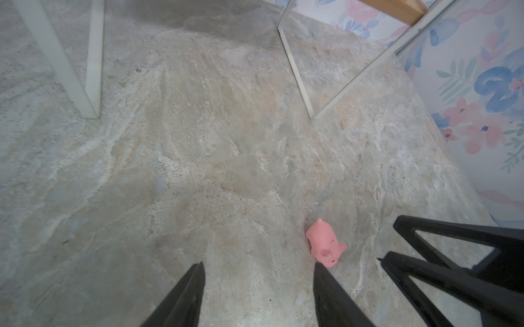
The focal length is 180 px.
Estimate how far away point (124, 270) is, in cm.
14.5
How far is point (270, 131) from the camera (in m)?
0.258
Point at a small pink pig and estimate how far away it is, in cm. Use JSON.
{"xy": [326, 248], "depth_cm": 20.4}
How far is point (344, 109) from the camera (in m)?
0.353
